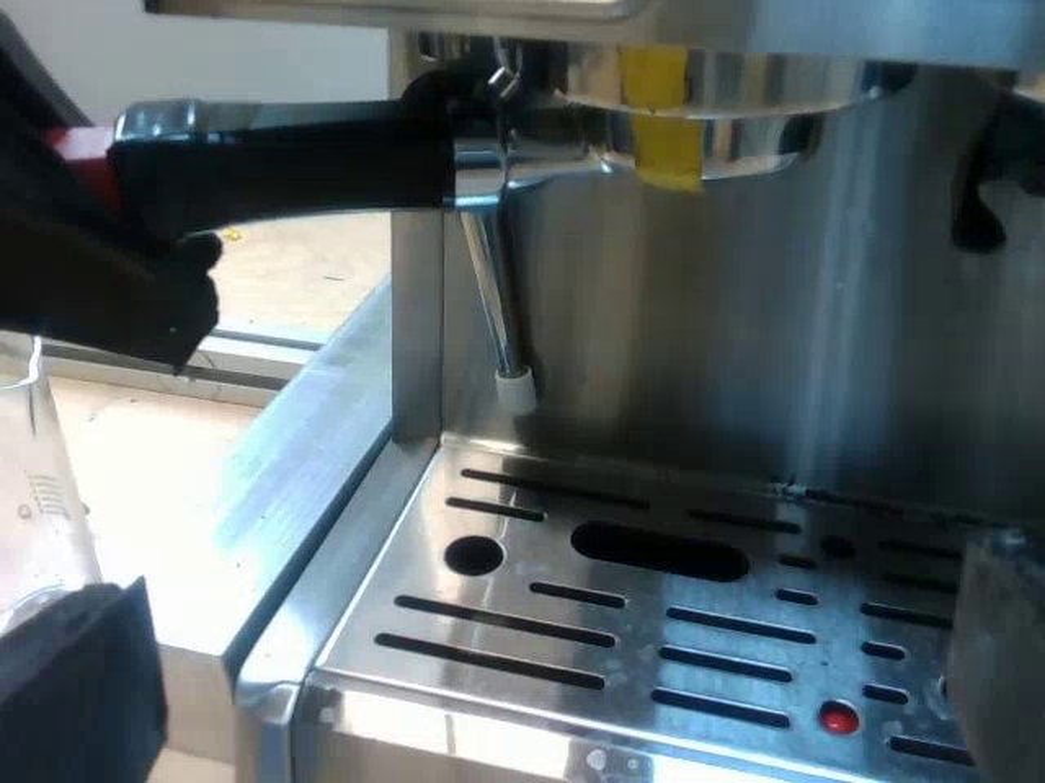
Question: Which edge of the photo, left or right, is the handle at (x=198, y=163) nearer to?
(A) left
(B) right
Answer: A

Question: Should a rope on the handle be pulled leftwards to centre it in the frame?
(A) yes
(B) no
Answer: B

